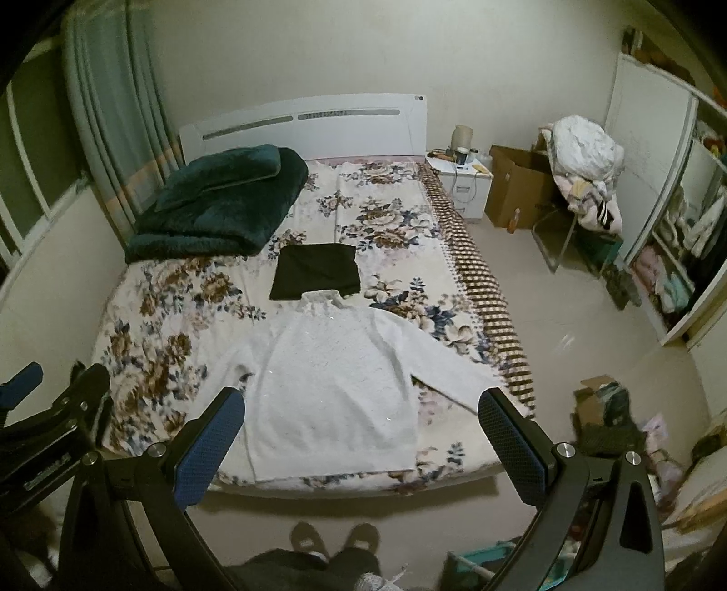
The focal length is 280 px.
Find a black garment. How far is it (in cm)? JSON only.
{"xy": [306, 267], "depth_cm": 99.8}
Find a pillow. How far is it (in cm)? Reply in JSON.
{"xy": [233, 167], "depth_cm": 111.8}
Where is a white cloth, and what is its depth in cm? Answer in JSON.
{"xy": [331, 398], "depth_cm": 72.7}
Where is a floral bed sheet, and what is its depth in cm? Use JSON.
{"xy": [172, 317], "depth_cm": 88.5}
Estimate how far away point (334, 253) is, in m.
1.02
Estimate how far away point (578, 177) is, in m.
1.23
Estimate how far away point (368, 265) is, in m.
1.04
